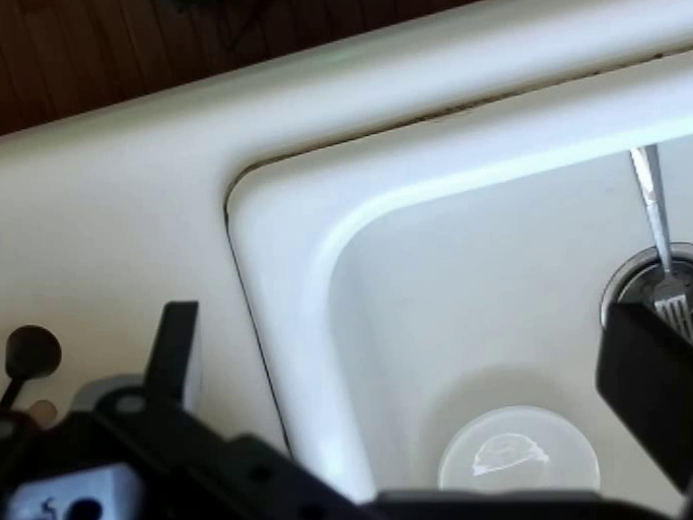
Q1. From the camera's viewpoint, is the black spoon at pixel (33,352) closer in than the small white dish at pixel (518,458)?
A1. yes

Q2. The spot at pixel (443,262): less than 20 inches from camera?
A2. no

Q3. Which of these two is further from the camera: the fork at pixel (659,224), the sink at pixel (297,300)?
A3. The fork is farther.

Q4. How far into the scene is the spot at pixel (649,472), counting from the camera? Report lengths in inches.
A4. Roughly 28.1 inches.

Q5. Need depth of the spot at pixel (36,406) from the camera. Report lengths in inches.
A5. It's roughly 18.1 inches from the lens.

